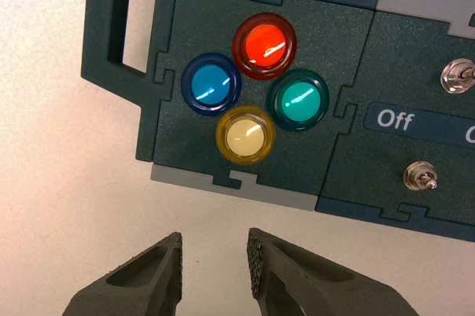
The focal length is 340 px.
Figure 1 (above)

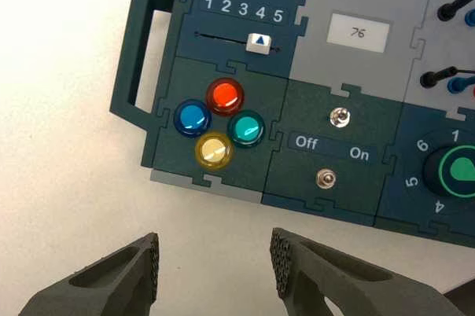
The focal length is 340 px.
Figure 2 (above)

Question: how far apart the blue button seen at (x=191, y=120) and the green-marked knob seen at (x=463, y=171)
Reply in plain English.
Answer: Straight-line distance, the blue button seen at (x=191, y=120) to the green-marked knob seen at (x=463, y=171): 0.227m.

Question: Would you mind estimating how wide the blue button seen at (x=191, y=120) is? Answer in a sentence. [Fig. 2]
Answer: The estimated width of the blue button seen at (x=191, y=120) is 0.028m.

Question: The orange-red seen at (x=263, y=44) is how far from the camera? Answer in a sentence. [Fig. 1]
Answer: From the lens, the orange-red seen at (x=263, y=44) is about 0.167m away.

